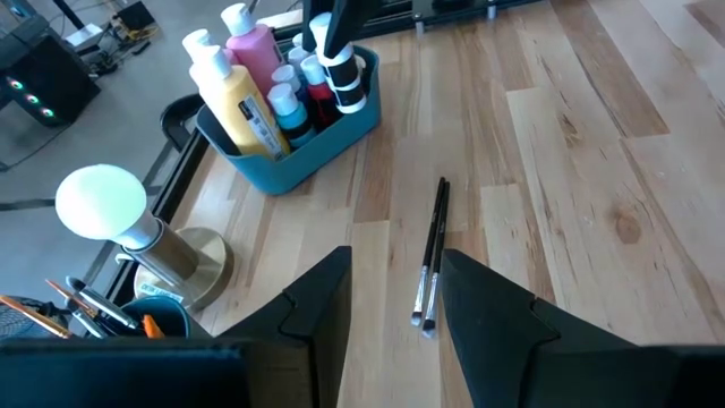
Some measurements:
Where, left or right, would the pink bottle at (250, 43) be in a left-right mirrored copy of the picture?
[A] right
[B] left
[A]
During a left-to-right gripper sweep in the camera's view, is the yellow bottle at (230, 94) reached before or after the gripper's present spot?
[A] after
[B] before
[B]
